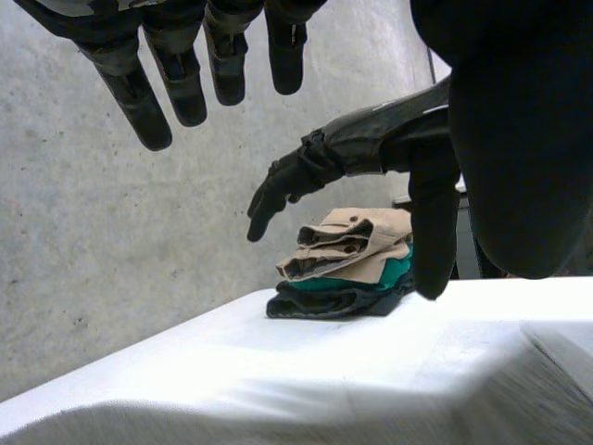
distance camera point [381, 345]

45.2 cm

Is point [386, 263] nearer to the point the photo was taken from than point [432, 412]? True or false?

False

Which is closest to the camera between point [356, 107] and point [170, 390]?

Point [170, 390]

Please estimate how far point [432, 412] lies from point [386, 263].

28.1 cm

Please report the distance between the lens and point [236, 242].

93.3 cm

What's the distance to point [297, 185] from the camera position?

24.5 cm

